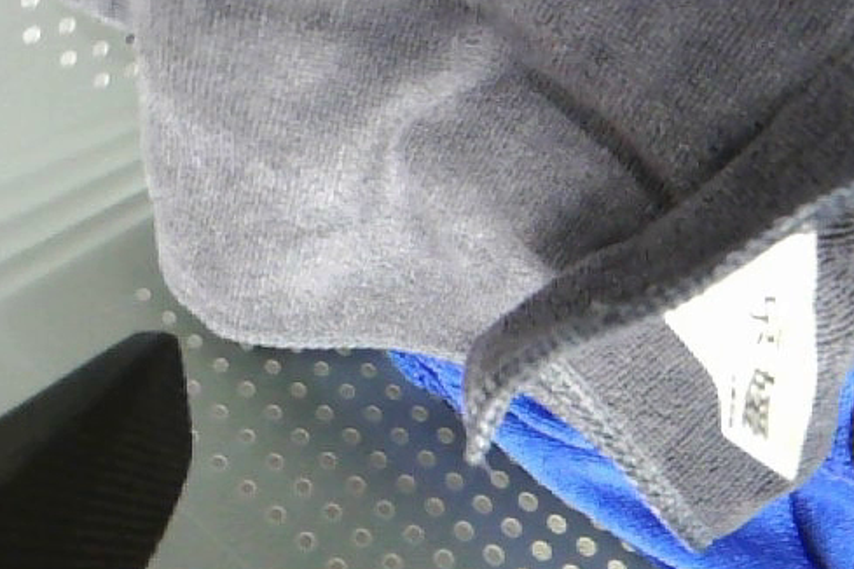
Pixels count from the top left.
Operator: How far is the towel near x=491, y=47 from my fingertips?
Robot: 7.5 cm
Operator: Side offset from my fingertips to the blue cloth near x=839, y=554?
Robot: Right: 9.2 cm
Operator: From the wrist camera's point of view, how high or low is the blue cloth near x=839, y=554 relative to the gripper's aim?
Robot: Down: 11.9 cm
